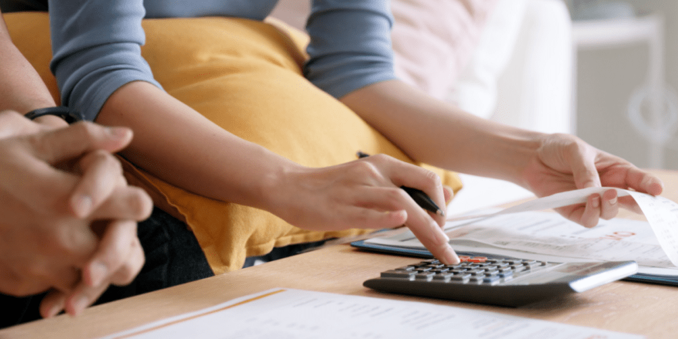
The width of the black pen located at column 415, row 194 is 0.9 centimetres.
Based on the photo, the length of the black calculator located at column 499, row 280 is estimated at 18.7 centimetres.
